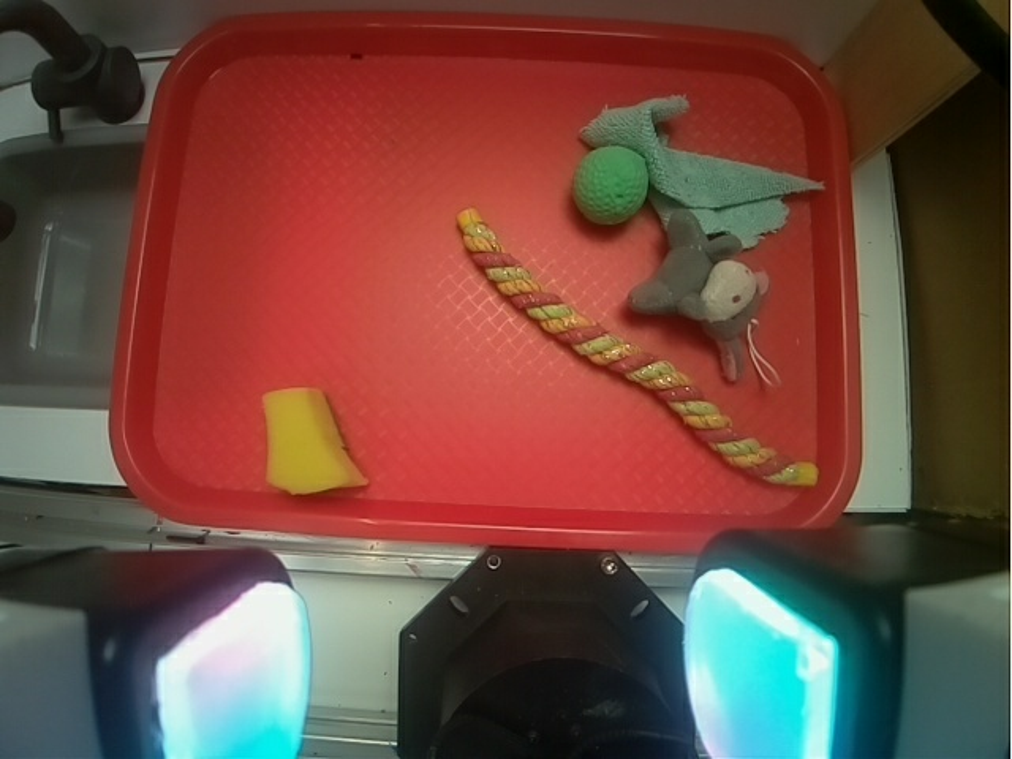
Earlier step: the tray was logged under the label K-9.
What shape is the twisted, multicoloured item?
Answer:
Long, thin and gently curved
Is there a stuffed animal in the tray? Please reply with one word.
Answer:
Yes
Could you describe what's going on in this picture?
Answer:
A red tray with rounded corners holds a few scattered things: a green ball, a pale green cloth, a grey stuffed animal, a twisted colourful rope and a yellow foam-like piece. A grey basin with a dark tap sits to the left. Dark gripper parts with glowing, pale tips show along the bottom edge.
Based on this photo, what's the distance between the green ball seen at 611,184 and the grey plush mouse seen at 706,290? Give it in cm.
Answer:
7.2 centimetres.
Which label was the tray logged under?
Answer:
K-9
